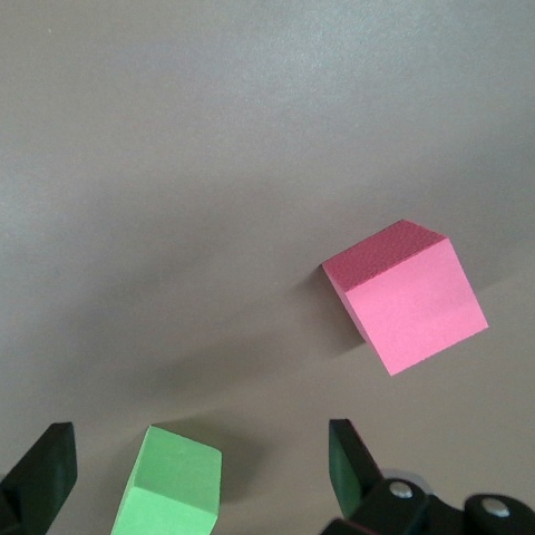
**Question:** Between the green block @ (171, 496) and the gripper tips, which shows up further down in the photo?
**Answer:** The green block @ (171, 496)

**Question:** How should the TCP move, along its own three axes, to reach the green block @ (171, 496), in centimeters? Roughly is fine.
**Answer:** Left: 3 centimeters, down: 9 centimeters, forward: 9 centimeters

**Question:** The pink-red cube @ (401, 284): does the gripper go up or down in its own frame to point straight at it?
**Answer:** Up

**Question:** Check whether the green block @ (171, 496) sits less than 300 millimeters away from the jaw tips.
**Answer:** Yes

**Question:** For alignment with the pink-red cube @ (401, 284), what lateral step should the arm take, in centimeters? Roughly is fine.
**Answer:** Right: 10 centimeters

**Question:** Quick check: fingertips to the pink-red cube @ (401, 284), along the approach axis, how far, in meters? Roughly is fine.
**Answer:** Around 0.07 meters

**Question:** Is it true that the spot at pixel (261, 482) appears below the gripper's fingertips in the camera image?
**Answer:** Yes

